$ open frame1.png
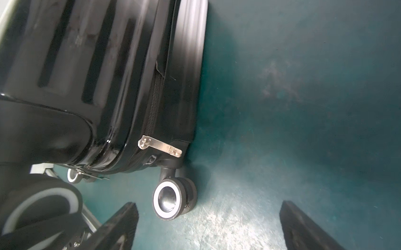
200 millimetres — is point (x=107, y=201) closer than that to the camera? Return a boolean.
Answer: false
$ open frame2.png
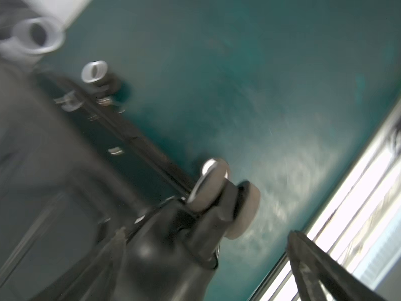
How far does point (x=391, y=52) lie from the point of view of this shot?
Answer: The camera is 315 millimetres from point (x=391, y=52).
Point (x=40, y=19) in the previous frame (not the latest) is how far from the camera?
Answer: 138 millimetres from the camera.
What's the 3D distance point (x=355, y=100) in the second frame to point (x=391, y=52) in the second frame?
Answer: About 118 millimetres, straight-line.
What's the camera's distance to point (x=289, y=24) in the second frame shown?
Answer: It's roughly 354 millimetres from the lens.
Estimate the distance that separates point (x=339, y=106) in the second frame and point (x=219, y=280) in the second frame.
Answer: About 400 millimetres apart.
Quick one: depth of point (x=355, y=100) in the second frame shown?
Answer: About 319 millimetres from the camera.
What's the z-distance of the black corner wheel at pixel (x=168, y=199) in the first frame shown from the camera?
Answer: It's about 231 millimetres away.
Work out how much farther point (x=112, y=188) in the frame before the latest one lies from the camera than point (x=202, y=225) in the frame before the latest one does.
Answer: My estimate is 135 millimetres.
